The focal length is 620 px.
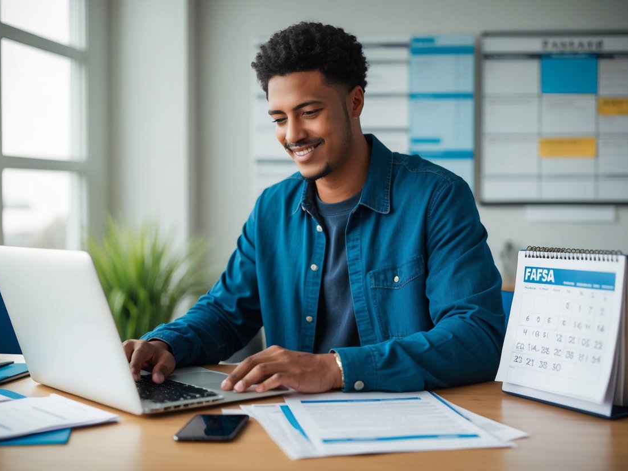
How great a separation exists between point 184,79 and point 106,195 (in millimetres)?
749

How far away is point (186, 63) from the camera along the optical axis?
327cm

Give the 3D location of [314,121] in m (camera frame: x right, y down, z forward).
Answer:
(0.00, -0.29, 1.57)

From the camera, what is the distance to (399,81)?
11.0ft

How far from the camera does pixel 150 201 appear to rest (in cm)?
332

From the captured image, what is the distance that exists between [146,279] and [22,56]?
112cm

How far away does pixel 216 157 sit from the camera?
11.4ft

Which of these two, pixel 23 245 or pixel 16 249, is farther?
pixel 23 245

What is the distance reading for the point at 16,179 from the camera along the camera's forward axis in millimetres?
2686

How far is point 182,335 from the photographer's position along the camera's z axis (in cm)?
133

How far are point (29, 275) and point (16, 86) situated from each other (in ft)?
6.34

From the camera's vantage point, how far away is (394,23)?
337 cm

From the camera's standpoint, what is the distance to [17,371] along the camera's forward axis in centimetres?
129

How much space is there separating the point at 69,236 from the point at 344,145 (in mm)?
2029

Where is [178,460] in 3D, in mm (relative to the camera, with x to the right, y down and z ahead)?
(-175, 292, 806)

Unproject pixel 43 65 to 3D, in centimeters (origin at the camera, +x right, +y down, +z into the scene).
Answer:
(-126, -79, 290)

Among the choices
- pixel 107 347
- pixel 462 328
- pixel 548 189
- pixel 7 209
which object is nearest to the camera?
pixel 107 347

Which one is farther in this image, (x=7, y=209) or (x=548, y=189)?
(x=548, y=189)

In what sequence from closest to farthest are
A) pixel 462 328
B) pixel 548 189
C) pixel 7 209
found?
pixel 462 328 → pixel 7 209 → pixel 548 189

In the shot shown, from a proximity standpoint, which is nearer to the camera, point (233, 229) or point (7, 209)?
point (7, 209)

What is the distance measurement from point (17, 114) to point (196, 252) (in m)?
1.15

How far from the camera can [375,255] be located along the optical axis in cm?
153

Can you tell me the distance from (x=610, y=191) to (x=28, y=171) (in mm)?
2888
